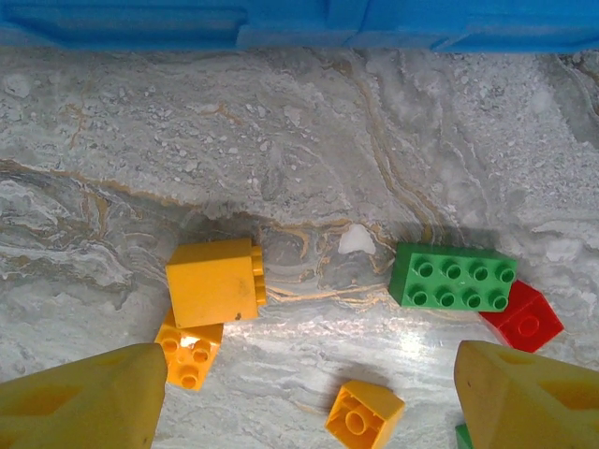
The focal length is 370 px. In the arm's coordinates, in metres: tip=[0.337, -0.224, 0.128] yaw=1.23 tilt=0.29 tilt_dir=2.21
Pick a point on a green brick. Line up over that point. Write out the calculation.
Green brick: at (431, 276)
Spot straight below the gripper: (276, 247)
Error right in the picture ≈ 0.079 m
Error up in the picture ≈ -0.013 m
Picture right, in the arm's axes = (cos(yaw), sin(yaw)) = (cos(1.23), sin(1.23)) = (0.334, 0.942)
Picture up, in the arm's axes = (-sin(yaw), cos(yaw)) = (-0.942, 0.334)
Move = error right * picture right + error up * picture up = 0.079 * (0.334, 0.942) + (-0.013) * (-0.942, 0.334) = (0.039, 0.070) m
Target = tip + move = (0.337, -0.224) + (0.039, 0.070) = (0.376, -0.154) m
Distance to move = sqrt(0.039^2 + 0.070^2) = 0.080 m
Lined up before the move (within 0.02 m)? 0.080 >= 0.02, so no
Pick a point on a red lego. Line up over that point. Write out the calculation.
Red lego: at (529, 323)
Spot straight below the gripper: (276, 247)
Error right in the picture ≈ 0.143 m
Error up in the picture ≈ -0.046 m
Picture right, in the arm's axes = (cos(yaw), sin(yaw)) = (cos(1.23), sin(1.23)) = (0.334, 0.942)
Picture up, in the arm's axes = (-sin(yaw), cos(yaw)) = (-0.942, 0.334)
Move = error right * picture right + error up * picture up = 0.143 * (0.334, 0.942) + (-0.046) * (-0.942, 0.334) = (0.091, 0.119) m
Target = tip + move = (0.337, -0.224) + (0.091, 0.119) = (0.428, -0.105) m
Distance to move = sqrt(0.091^2 + 0.119^2) = 0.150 m
Lined up before the move (within 0.02 m)? 0.150 >= 0.02, so no
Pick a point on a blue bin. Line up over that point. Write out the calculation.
Blue bin: at (442, 25)
Spot straight below the gripper: (276, 247)
Error right in the picture ≈ 0.054 m
Error up in the picture ≈ 0.095 m
Picture right, in the arm's axes = (cos(yaw), sin(yaw)) = (cos(1.23), sin(1.23)) = (0.334, 0.942)
Picture up, in the arm's axes = (-sin(yaw), cos(yaw)) = (-0.942, 0.334)
Move = error right * picture right + error up * picture up = 0.054 * (0.334, 0.942) + 0.095 * (-0.942, 0.334) = (-0.071, 0.083) m
Target = tip + move = (0.337, -0.224) + (-0.071, 0.083) = (0.266, -0.141) m
Distance to move = sqrt((-0.071)^2 + 0.083^2) = 0.109 m
Lined up before the move (within 0.02 m)? 0.109 >= 0.02, so no
